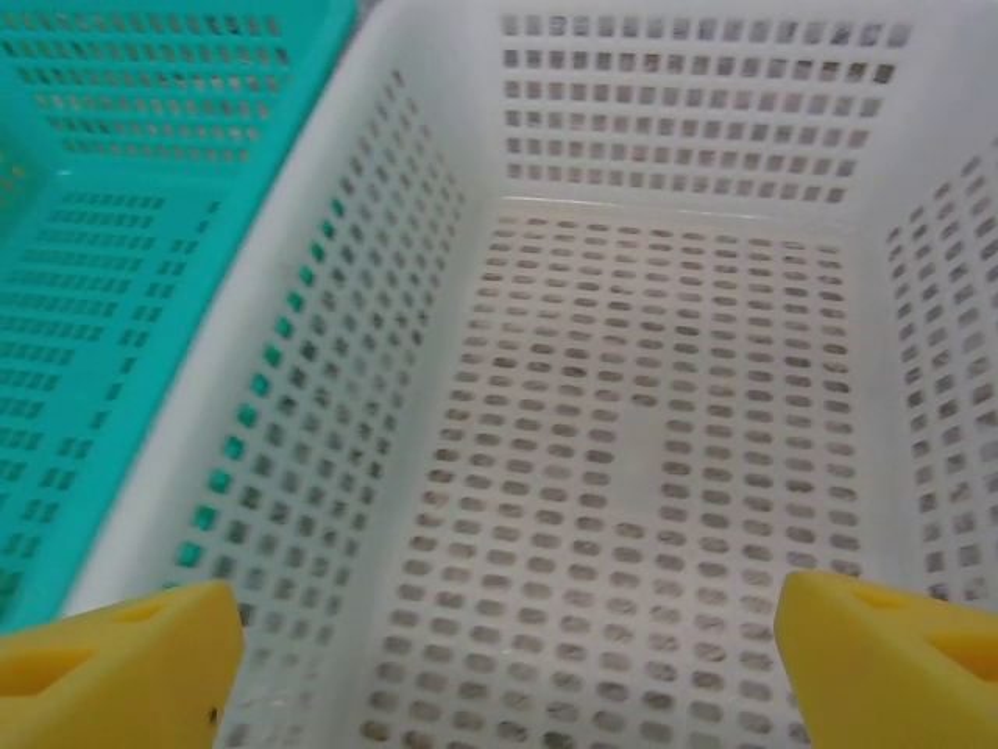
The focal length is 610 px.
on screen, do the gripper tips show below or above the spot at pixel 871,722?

above

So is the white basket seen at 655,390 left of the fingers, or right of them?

right

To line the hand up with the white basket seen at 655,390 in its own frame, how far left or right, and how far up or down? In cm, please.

6.6 to the right, 4.7 down

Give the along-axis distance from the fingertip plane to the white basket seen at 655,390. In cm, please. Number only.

16.6

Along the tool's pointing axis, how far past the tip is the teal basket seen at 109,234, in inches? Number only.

11.0

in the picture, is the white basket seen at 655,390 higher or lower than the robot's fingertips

higher

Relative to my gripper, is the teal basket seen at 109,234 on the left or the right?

left

